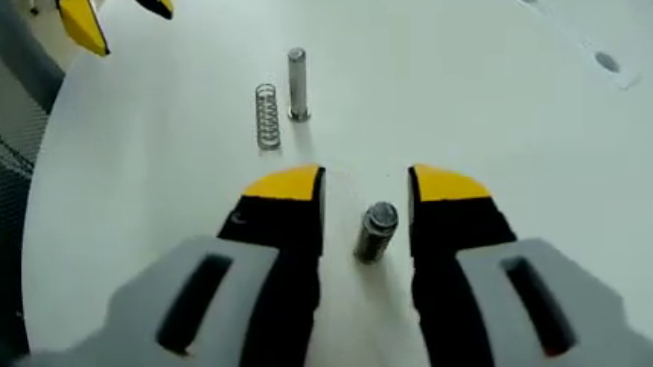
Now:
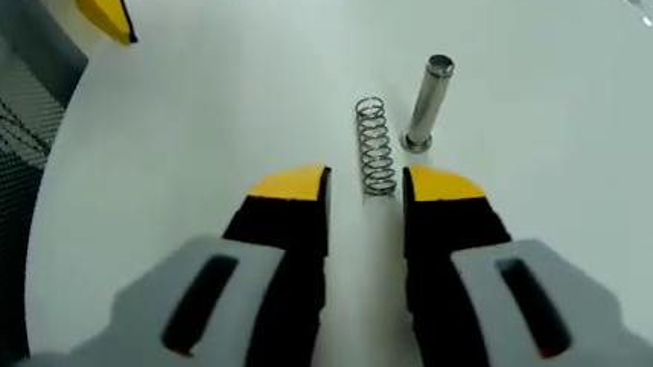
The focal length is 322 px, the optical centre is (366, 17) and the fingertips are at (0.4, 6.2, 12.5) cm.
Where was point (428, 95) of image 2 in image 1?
[295, 79]
